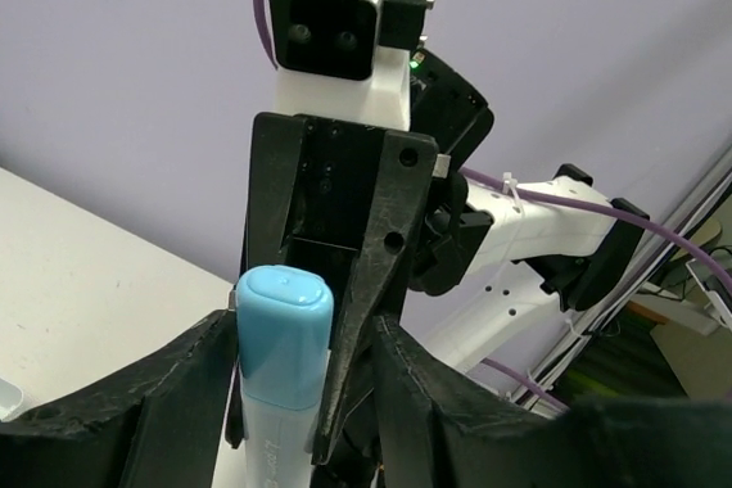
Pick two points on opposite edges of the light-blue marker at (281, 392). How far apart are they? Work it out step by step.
True size ≈ 2.2 cm
Edges: (242, 392), (321, 392)
Apparent size = 321 − 242 = 79 px
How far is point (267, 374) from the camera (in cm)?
12.8
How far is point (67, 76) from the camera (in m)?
0.779
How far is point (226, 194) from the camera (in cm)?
80.3
